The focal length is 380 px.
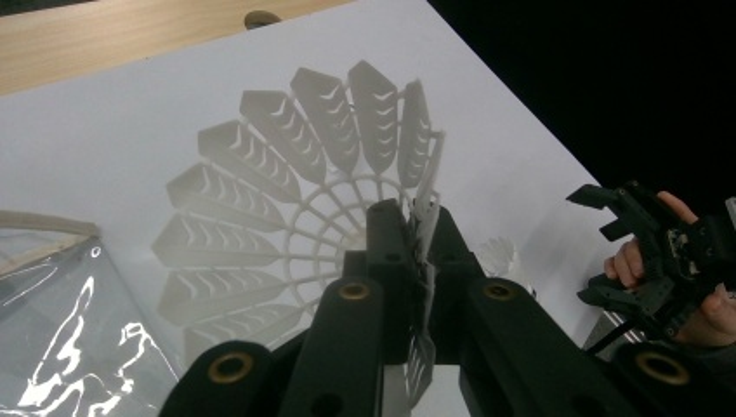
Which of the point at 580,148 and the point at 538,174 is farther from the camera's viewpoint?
the point at 580,148

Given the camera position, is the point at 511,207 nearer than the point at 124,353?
No

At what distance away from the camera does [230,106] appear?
14.56 inches

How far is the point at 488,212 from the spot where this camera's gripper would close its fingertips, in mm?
342

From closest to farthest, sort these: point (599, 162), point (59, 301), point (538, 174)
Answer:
point (59, 301) < point (538, 174) < point (599, 162)

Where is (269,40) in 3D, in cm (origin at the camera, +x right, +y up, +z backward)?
(-11.1, 18.9, -42.3)

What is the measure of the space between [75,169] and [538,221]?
1.532 ft

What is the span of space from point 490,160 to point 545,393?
17.55 inches

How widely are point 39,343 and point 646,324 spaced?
44.4 centimetres

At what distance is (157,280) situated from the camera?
284 millimetres

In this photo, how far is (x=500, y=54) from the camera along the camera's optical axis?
2.389 ft

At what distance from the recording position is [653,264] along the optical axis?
33.4 cm

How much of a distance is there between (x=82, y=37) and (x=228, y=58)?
0.133 meters

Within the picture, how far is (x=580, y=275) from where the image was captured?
1.444ft

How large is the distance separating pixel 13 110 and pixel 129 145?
0.277ft

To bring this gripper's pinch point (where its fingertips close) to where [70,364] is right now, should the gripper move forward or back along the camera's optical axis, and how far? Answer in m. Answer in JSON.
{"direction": "forward", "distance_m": 0.130}

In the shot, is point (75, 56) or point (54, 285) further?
point (75, 56)

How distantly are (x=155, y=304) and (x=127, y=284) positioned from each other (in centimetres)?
2.6

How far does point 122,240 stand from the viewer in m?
0.287

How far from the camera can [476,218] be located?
16.55 inches

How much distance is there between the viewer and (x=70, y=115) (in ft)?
1.021

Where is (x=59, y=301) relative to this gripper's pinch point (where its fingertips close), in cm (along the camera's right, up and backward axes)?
(-22.1, -5.6, -14.3)

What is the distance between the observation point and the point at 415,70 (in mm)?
488

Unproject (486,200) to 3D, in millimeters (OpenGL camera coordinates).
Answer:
(137, 9, -437)

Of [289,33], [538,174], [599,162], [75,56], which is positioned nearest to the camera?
[75,56]

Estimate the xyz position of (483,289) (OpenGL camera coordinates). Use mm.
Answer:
(22, -16, -73)

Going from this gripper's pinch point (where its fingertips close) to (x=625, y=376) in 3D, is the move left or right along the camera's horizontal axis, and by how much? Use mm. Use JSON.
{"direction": "right", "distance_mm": 28}
